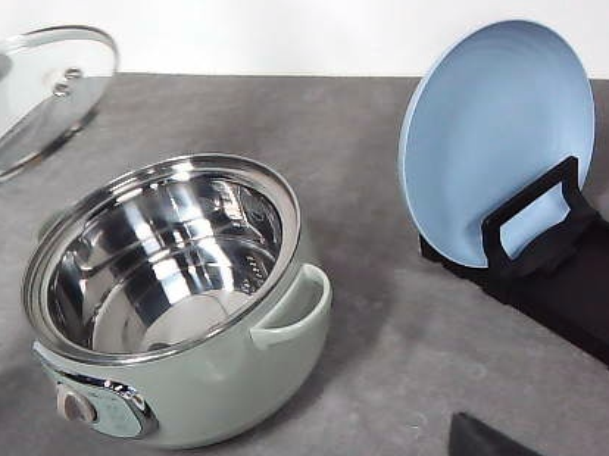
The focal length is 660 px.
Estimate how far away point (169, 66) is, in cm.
104.4
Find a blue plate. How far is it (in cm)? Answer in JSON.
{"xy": [502, 109], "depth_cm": 56.3}
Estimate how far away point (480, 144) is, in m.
0.565
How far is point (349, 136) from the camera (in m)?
0.796
